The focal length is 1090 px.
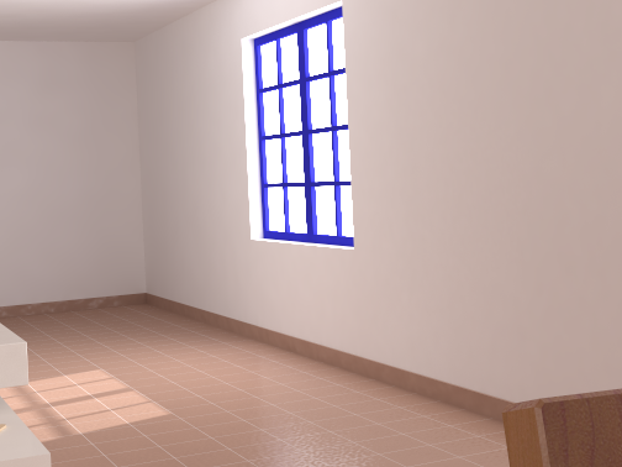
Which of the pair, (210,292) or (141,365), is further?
(210,292)

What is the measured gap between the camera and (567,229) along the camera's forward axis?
4.41 m

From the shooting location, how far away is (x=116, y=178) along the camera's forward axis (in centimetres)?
1051

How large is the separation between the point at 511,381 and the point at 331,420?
880 mm

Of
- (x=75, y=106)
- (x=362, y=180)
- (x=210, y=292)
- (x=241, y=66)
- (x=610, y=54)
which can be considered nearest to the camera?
(x=610, y=54)

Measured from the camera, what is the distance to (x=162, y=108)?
32.0 feet

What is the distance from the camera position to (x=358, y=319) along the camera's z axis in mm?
6299

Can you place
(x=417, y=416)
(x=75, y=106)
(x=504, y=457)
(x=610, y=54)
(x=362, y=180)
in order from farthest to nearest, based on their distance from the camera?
(x=75, y=106) > (x=362, y=180) > (x=417, y=416) > (x=504, y=457) > (x=610, y=54)

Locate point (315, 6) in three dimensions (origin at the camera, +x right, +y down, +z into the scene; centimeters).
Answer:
(3, -137, 656)

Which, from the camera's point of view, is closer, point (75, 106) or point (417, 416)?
point (417, 416)

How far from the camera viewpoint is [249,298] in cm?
797

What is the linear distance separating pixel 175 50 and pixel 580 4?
5.57 metres

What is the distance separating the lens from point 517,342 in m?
4.80

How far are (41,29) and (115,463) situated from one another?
222 inches

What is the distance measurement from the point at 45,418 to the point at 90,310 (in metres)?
4.69

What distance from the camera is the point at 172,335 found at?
27.4 feet

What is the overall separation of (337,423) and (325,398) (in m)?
0.57

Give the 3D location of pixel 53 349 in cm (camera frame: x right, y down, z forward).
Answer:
(-183, 81, 801)

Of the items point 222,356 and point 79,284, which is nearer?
point 222,356

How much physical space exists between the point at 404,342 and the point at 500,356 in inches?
36.6

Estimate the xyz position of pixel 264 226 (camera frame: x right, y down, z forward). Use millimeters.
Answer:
(-327, -51, 7872)

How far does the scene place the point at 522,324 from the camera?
475 centimetres

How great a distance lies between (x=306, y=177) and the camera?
7100 mm
